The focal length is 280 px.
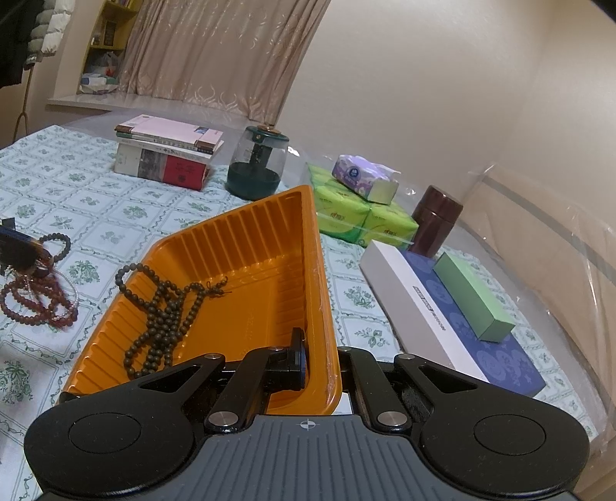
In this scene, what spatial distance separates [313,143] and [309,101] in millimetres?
218

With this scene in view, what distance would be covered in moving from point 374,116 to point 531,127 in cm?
98.1

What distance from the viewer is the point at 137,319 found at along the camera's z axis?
236 millimetres

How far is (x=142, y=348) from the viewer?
0.223 metres

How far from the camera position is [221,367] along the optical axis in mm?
83

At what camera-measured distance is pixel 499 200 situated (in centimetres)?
131.7

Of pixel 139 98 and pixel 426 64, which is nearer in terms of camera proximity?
pixel 426 64

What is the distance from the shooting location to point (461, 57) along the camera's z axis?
3.600 ft

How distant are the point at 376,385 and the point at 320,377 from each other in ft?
0.091

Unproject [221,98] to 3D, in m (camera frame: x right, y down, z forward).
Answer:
(-0.629, -1.223, 1.774)

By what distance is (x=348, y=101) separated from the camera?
123.9cm

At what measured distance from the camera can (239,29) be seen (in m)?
1.487

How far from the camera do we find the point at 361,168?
0.605 meters

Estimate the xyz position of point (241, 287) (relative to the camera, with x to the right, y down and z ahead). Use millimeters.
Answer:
(-68, 22, 293)

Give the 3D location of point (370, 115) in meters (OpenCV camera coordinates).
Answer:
(0.318, -0.759, 1.280)

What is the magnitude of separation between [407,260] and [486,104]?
4.780ft

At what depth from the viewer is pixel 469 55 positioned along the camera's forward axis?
108.7 cm

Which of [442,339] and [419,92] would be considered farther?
[419,92]

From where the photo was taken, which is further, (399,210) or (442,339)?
(399,210)

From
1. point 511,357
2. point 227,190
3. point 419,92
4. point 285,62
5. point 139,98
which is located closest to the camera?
point 511,357

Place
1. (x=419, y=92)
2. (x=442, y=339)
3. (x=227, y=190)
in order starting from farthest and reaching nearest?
1. (x=419, y=92)
2. (x=227, y=190)
3. (x=442, y=339)

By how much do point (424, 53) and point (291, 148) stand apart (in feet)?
2.937

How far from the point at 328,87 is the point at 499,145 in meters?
1.101
